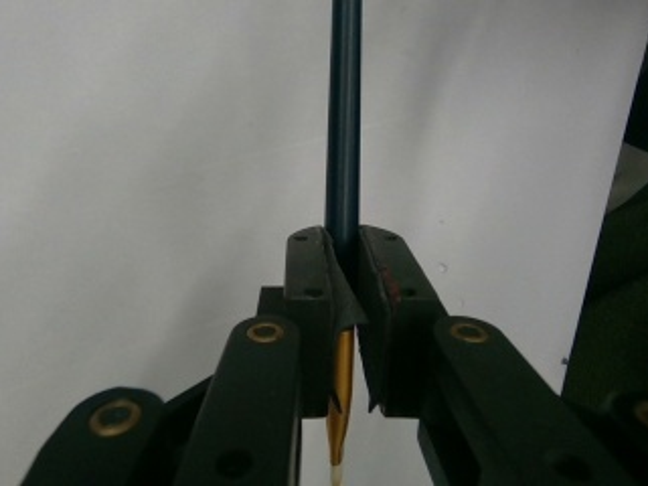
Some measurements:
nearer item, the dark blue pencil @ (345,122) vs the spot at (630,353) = the dark blue pencil @ (345,122)
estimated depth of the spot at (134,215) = 15.5 centimetres
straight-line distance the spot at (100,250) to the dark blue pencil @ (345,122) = 10.5 centimetres
